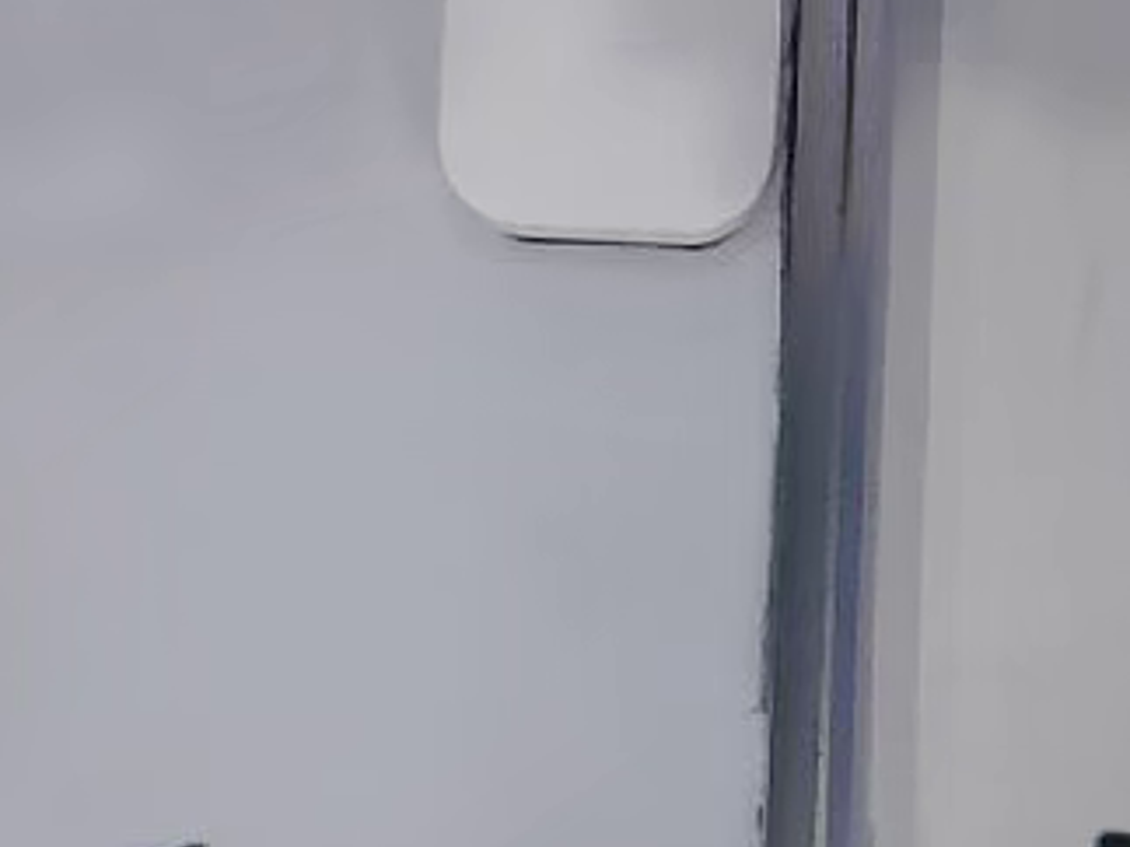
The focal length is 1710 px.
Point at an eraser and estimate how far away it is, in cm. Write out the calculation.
Position in the image: (617, 29)
Opposite edges: (444, 21), (783, 35)
Apparent size = √((783 - 444)² + (35 - 21)²) = 339 px
Real size ≈ 6.3 cm
Distance from the camera = focal length × real size / apparent size = 1710 × 6.3 / 339 = 31.8 cm
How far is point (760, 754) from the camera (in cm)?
32.2
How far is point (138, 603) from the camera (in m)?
0.335
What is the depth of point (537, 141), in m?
0.315
